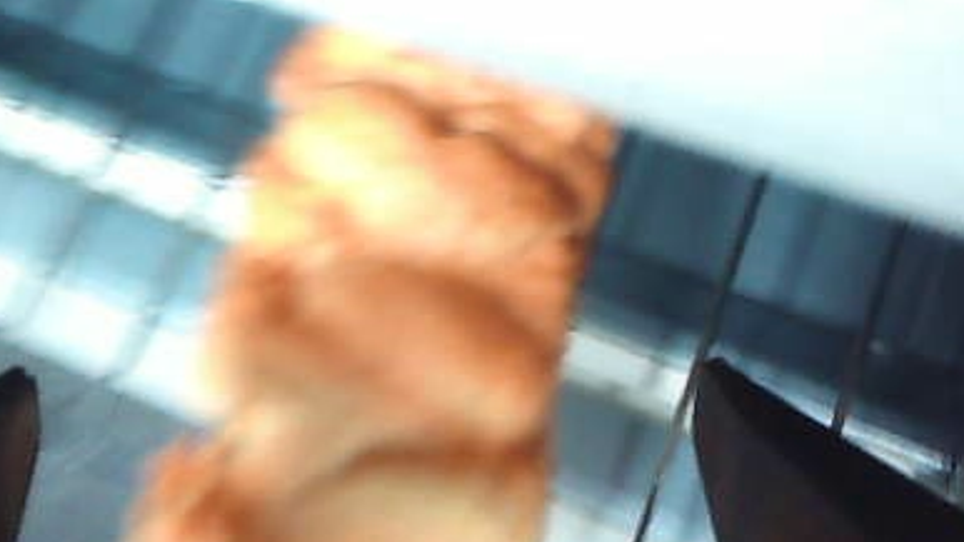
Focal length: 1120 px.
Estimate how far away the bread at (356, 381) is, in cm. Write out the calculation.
Actual size ≈ 5.0 cm
Opposite edges: (204, 333), (551, 444)
Apparent size = √((551 − 204)² + (444 − 333)²) = 364 px
Depth = focal length × actual size ÷ apparent size = 1120 × 5.0 ÷ 364 = 15.4 cm
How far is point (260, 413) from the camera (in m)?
0.146
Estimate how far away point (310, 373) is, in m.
0.148
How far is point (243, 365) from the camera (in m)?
0.150
